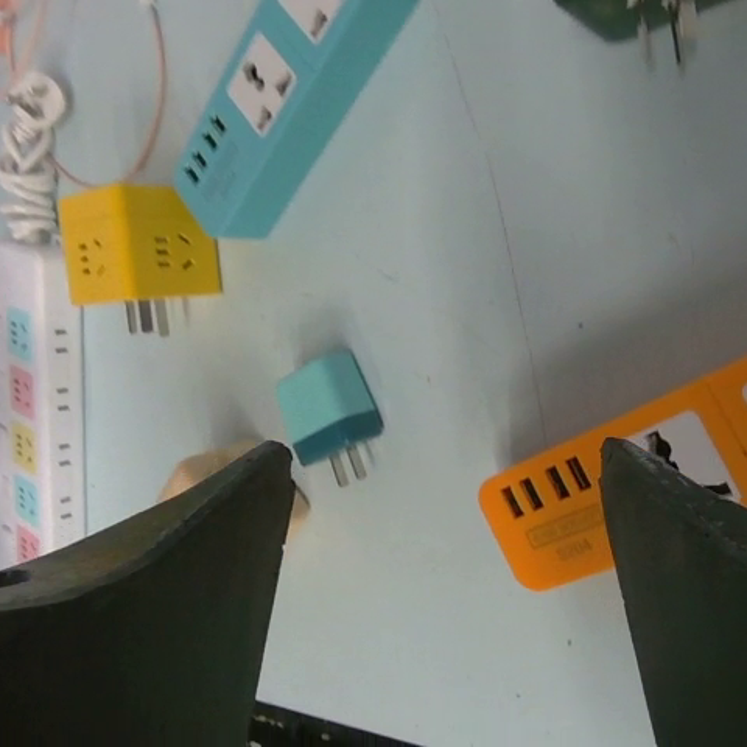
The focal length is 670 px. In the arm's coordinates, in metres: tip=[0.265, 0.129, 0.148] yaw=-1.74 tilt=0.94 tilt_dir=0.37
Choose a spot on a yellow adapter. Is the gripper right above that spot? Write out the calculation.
Yellow adapter: at (142, 252)
Spot straight below the gripper: (644, 386)
Gap right in the image ~ -0.239 m
Gap up in the image ~ 0.056 m
Image right, in the arm's axes = (cos(yaw), sin(yaw)) = (cos(-1.74), sin(-1.74)) = (-0.168, -0.986)
Image up, in the arm's axes = (-sin(yaw), cos(yaw)) = (0.986, -0.168)
Move = gap right * image right + gap up * image up = -0.239 * (-0.168, -0.986) + 0.056 * (0.986, -0.168) = (0.095, 0.226) m
Target = tip + move = (0.265, 0.129) + (0.095, 0.226) = (0.360, 0.355) m
Length of the move = sqrt(0.095**2 + 0.226**2) = 0.245 m
Lined up (within 0.02 m)? 0.245 >= 0.02, so no
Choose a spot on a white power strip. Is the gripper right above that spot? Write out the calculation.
White power strip: at (36, 361)
Spot straight below the gripper: (644, 386)
Gap right in the image ~ -0.402 m
Gap up in the image ~ -0.011 m, after correcting for the viewing angle (in raw pixels, the point is above the landing spot)
Image right, in the arm's axes = (cos(yaw), sin(yaw)) = (cos(-1.74), sin(-1.74)) = (-0.168, -0.986)
Image up, in the arm's axes = (-sin(yaw), cos(yaw)) = (0.986, -0.168)
Move = gap right * image right + gap up * image up = -0.402 * (-0.168, -0.986) + (-0.011) * (0.986, -0.168) = (0.057, 0.398) m
Target = tip + move = (0.265, 0.129) + (0.057, 0.398) = (0.322, 0.527) m
Length of the move = sqrt(0.057**2 + 0.398**2) = 0.402 m
Lined up (within 0.02 m)? 0.402 >= 0.02, so no
